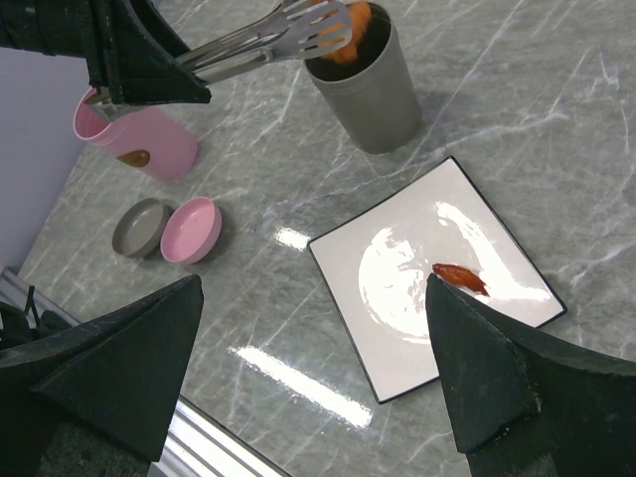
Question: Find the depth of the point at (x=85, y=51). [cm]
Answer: 31.7 cm.

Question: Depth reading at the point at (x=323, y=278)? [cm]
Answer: 49.5 cm.

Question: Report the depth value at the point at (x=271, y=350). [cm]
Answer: 51.5 cm.

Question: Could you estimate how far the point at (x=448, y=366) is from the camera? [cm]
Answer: 12.0 cm.

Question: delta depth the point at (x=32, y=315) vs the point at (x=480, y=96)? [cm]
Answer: 22.2 cm.

